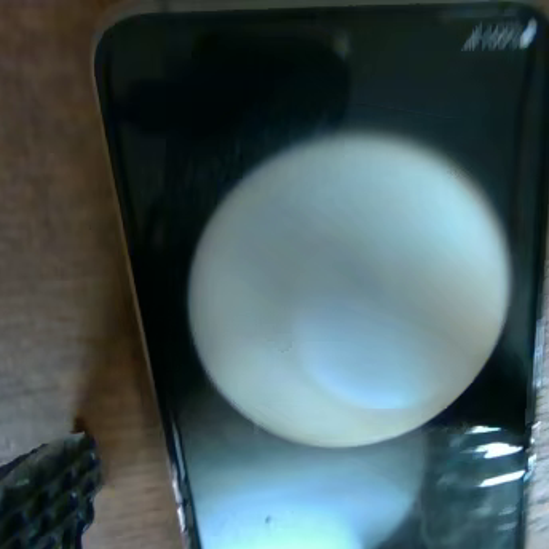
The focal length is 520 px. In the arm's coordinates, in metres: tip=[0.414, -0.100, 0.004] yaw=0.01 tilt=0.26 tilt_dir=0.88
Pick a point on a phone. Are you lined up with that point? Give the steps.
Phone: pixel (236, 80)
Where the gripper would land: (334, 447)
Gap right in the image ≈ -0.015 m
Gap up in the image ≈ 0.068 m
Image right, in the arm's axes = (cos(yaw), sin(yaw)) = (cos(0.01), sin(0.01)) = (1.000, 0.010)
Image up, in the arm's axes = (-sin(yaw), cos(yaw)) = (-0.010, 1.000)
Move = gap right · image right + gap up · image up = -0.015 · (1.000, 0.010) + 0.068 · (-0.010, 1.000) = (-0.016, 0.068) m
Goal = tip + move = (0.414, -0.100) + (-0.016, 0.068) = (0.398, -0.032) m
Distance to move = √((-0.016)² + 0.068²) = 0.070 m
Lined up (within 0.02 m)? 0.070 ≥ 0.02, so no
